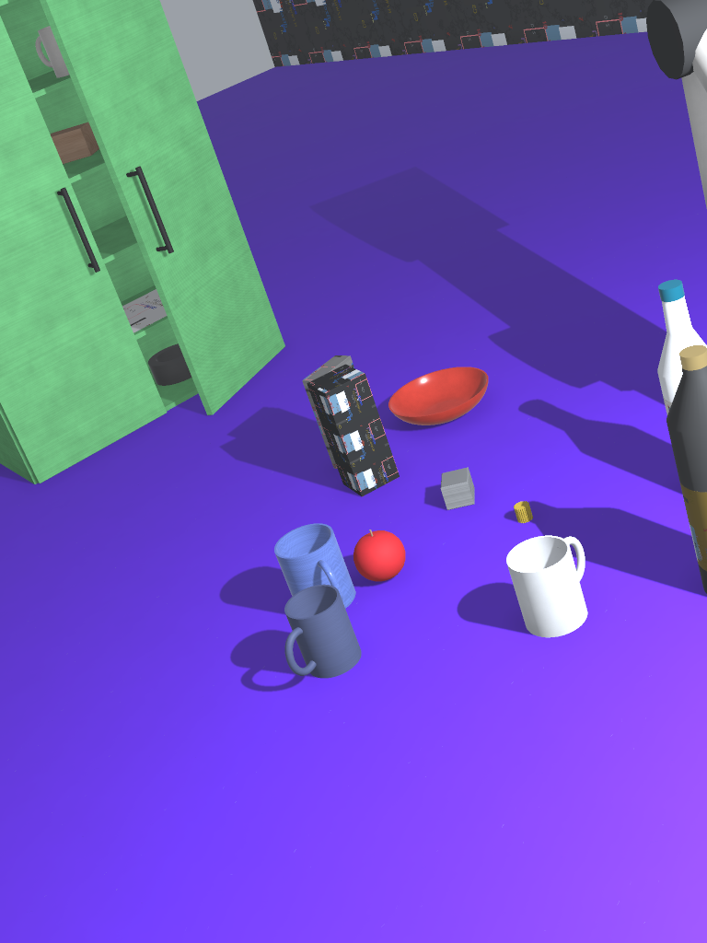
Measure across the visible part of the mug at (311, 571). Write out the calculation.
True size ≈ 8.2 cm
Edges: (286, 581), (342, 560)
Size in the image = √((342 − 286)² + (581 − 560)²) = 60 px
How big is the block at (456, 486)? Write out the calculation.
True size ≈ 5.7 cm
Edges: (453, 470), (461, 506)
Size in the image = √((461 − 453)² + (506 − 470)²) = 37 px
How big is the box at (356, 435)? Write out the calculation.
True size ≈ 20.1 cm
Edges: (333, 370), (375, 488)
Size in the image = √((375 − 333)² + (488 − 370)²) = 125 px
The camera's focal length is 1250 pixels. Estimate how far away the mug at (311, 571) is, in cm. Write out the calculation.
Depth = focal length × true size / size in the image = 1250 × 8.2 / 60 = 170.8 cm
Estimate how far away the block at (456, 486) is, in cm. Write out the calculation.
Depth = focal length × true size / size in the image = 1250 × 5.7 / 37 = 192.6 cm
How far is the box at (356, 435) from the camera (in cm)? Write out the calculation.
Depth = focal length × true size / size in the image = 1250 × 20.1 / 125 = 201.0 cm
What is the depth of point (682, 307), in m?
1.59
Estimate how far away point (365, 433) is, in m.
1.97
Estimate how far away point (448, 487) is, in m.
1.86
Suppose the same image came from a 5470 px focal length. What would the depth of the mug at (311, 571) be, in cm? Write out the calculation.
Depth = focal length × true size / size in the image = 5470 × 8.2 / 60 = 747.6 cm
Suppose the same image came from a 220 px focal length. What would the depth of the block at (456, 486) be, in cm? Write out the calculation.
Depth = focal length × true size / size in the image = 220 × 5.7 / 37 = 33.9 cm
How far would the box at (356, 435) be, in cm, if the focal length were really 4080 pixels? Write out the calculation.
Depth = focal length × true size / size in the image = 4080 × 20.1 / 125 = 656.1 cm
